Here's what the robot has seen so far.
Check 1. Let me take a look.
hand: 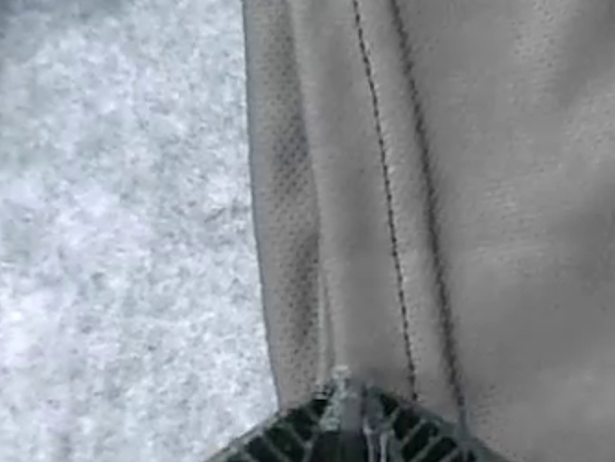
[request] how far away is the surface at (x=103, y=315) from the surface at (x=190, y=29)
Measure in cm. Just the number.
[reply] 5.2
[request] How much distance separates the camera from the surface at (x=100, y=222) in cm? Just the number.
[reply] 14.8
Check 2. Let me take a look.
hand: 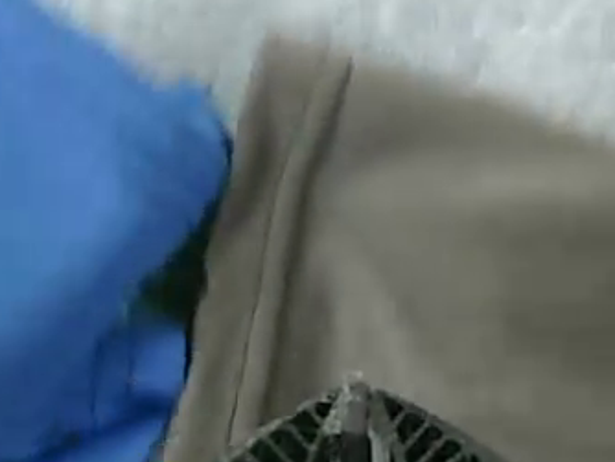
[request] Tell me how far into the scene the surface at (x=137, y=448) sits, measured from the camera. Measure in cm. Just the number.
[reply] 16.5
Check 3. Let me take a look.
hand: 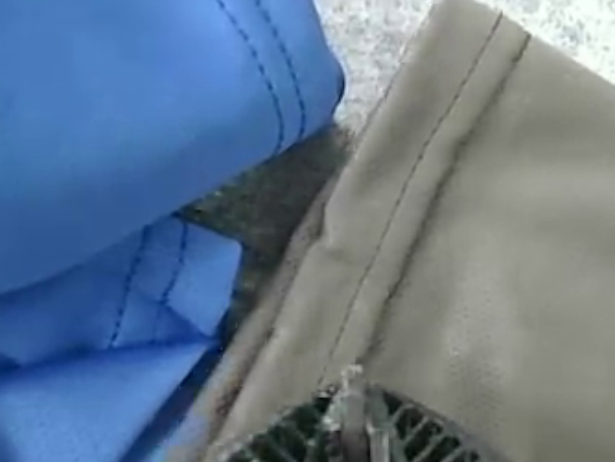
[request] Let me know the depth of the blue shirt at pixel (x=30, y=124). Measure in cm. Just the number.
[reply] 10.5
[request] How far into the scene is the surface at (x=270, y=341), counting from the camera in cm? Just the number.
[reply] 14.5
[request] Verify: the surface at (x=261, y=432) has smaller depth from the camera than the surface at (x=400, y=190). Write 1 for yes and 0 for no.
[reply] 1
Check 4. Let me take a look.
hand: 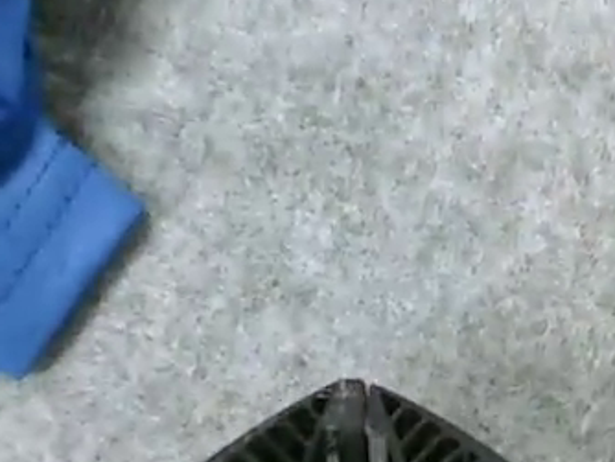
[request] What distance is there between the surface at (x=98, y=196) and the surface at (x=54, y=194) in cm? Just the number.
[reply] 0.7
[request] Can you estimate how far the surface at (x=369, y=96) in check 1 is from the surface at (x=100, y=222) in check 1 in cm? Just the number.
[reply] 5.1
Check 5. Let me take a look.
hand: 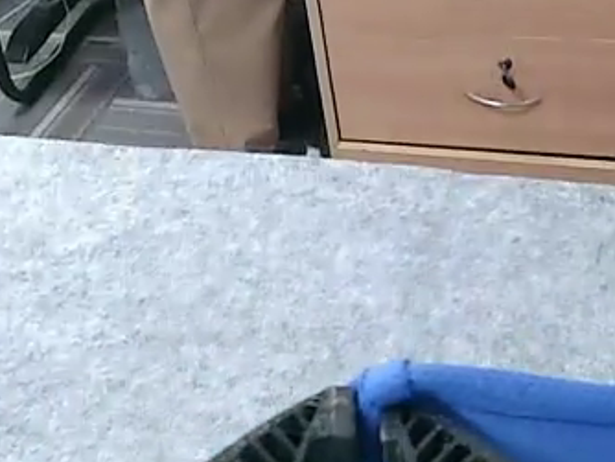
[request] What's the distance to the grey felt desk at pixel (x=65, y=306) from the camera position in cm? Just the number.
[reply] 37.1
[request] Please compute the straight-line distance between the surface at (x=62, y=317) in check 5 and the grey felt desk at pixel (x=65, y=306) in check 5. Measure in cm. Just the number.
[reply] 0.6
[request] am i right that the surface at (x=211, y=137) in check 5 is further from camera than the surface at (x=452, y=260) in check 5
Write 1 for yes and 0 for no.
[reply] 1
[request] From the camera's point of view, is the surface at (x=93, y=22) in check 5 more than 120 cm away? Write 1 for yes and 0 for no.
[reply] 1
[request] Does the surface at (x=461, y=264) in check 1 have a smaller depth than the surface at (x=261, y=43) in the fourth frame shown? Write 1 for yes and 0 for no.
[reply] 1
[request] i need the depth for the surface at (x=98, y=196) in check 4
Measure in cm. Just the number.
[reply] 14.7
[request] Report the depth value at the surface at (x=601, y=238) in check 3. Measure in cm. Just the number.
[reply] 15.0
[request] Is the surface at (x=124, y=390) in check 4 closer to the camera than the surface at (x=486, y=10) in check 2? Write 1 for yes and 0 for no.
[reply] 1
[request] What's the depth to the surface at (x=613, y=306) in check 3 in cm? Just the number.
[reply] 14.8
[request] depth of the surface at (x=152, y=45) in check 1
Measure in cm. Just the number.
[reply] 15.2
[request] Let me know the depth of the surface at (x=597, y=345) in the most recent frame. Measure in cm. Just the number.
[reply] 31.5
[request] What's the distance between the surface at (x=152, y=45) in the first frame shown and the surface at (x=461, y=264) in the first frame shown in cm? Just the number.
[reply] 6.6
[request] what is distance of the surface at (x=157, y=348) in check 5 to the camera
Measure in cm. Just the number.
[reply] 34.7
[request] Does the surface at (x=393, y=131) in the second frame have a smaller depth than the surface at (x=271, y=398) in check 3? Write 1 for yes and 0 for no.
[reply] 0
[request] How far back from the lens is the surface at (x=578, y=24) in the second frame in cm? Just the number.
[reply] 17.6
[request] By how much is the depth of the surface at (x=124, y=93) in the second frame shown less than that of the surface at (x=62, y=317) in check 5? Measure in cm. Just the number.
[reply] 22.9
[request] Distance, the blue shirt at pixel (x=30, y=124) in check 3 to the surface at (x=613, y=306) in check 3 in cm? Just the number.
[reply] 10.2
